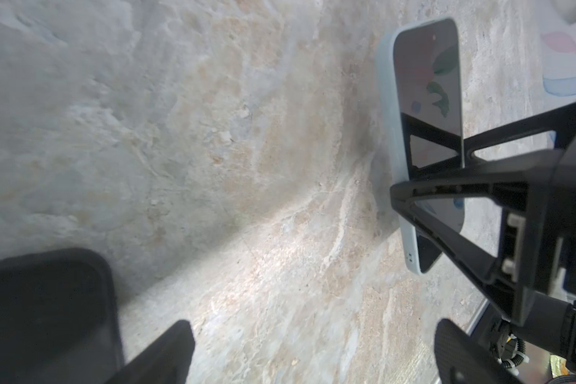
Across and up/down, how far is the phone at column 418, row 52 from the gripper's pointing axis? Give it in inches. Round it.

right: 2 inches, then up: 4 inches

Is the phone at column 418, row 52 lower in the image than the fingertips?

no

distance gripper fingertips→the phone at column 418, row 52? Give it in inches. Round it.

6 inches

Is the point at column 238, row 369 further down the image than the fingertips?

yes

